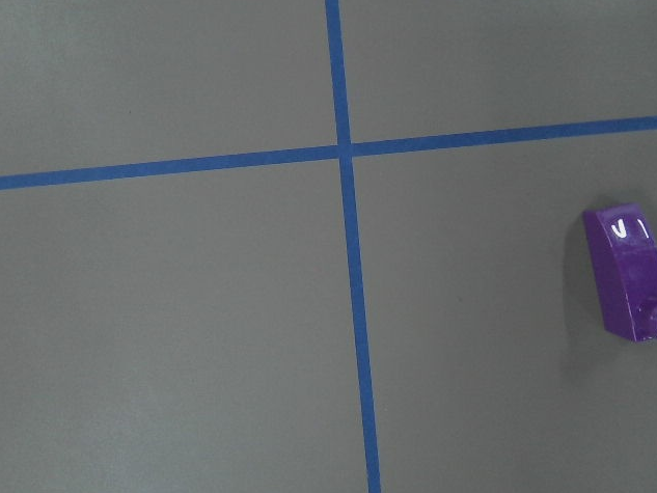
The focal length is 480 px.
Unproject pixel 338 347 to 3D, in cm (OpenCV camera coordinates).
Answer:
(0.8, 7.9, 37.6)

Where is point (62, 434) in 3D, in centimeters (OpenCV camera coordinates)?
(-21.2, 15.0, 38.4)

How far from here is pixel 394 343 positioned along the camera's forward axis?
376 mm

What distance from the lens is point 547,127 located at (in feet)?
1.195

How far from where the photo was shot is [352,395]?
379 mm

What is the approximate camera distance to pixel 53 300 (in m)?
0.377

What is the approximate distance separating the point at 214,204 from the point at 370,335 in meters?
0.157

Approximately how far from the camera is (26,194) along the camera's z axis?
0.371 meters

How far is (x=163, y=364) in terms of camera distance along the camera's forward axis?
1.243 feet

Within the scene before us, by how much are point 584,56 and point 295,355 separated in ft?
1.036

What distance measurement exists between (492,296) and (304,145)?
18.5cm

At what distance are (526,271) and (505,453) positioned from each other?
0.145m

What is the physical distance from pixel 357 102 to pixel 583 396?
0.289m

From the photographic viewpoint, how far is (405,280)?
1.222ft

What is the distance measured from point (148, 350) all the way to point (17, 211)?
0.147 meters

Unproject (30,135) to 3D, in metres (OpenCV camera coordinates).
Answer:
(-0.227, -0.085, 0.369)

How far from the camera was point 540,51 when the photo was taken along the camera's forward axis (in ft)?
1.184

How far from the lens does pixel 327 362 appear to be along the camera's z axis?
0.377 m
